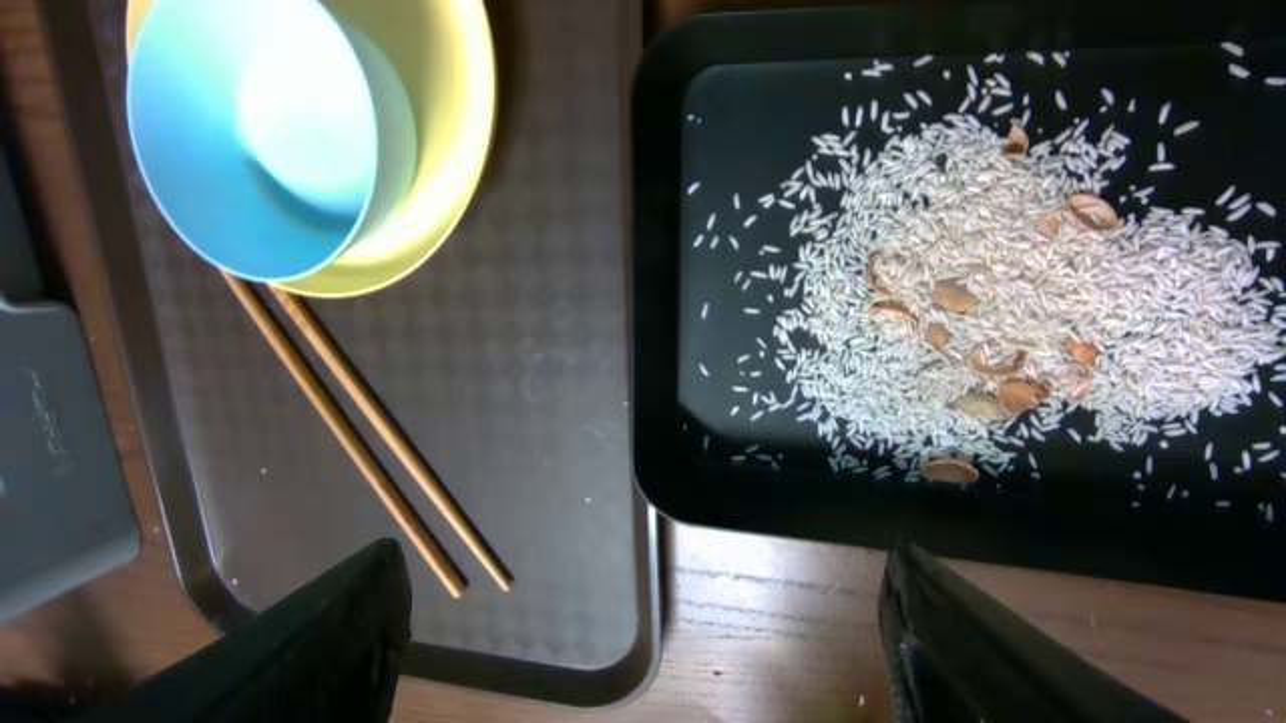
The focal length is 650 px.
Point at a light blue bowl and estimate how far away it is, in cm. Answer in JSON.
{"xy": [266, 101], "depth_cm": 30.0}
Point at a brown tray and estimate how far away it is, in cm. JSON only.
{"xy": [485, 348], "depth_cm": 30.7}
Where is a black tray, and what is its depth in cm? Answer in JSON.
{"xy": [744, 89], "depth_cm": 24.9}
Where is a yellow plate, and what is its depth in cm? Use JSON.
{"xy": [431, 33], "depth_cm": 27.0}
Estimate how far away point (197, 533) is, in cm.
39.1
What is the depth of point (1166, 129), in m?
0.216
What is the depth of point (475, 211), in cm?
29.1
